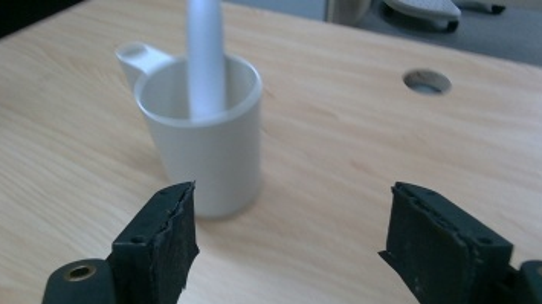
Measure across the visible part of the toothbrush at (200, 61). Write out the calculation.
True size ≈ 2.2 cm
Endpoints: (188, 61), (223, 61)
Size in pixels = 223 - 188 = 35 px
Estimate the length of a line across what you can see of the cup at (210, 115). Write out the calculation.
True size ≈ 7.4 cm
Endpoints: (154, 140), (260, 94)
Size in pixels = √((260 - 154)² + (140 - 94)²) = 116 px
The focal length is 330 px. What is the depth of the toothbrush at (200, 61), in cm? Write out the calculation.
Depth = focal length · true size / size in pixels = 330 · 2.2 / 35 = 20.7 cm
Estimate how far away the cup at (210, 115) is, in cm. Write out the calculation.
Depth = focal length · true size / size in pixels = 330 · 7.4 / 116 = 21.1 cm
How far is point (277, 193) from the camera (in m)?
0.267
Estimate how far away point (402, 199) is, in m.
0.093
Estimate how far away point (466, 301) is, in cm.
7.0
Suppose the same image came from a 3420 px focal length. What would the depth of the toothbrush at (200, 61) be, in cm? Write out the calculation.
Depth = focal length · true size / size in pixels = 3420 · 2.2 / 35 = 215.0 cm
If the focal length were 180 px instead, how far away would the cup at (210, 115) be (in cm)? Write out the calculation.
Depth = focal length · true size / size in pixels = 180 · 7.4 / 116 = 11.5 cm
